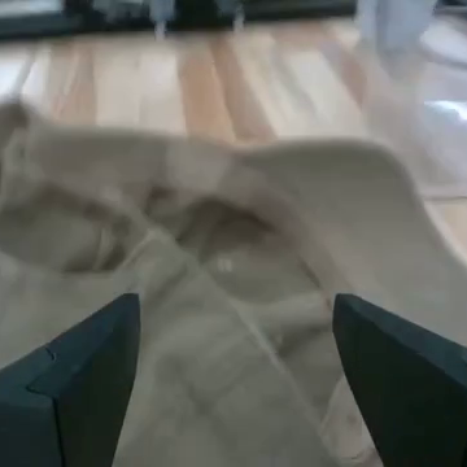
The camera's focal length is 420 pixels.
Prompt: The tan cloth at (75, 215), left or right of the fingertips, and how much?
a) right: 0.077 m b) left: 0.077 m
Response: b) left: 0.077 m

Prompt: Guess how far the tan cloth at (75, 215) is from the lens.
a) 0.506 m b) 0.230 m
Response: b) 0.230 m

